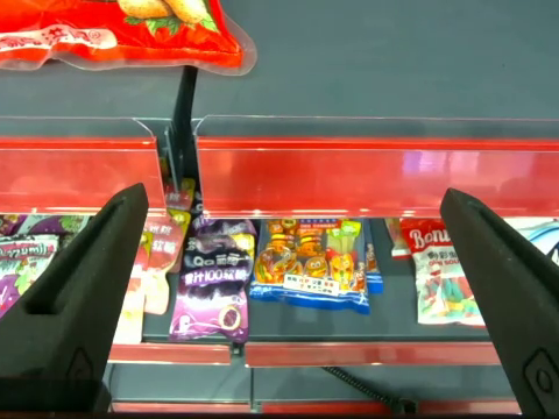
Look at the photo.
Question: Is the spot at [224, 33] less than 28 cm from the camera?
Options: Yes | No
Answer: Yes

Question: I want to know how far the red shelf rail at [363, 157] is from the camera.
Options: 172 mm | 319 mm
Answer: 172 mm

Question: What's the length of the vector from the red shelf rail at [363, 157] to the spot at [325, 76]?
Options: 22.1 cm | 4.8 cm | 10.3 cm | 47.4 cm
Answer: 4.8 cm

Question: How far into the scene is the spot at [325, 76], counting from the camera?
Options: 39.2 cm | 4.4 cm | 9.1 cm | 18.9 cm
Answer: 18.9 cm

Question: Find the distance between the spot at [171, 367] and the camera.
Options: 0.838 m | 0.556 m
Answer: 0.838 m

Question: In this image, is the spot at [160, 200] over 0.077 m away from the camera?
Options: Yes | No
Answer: Yes

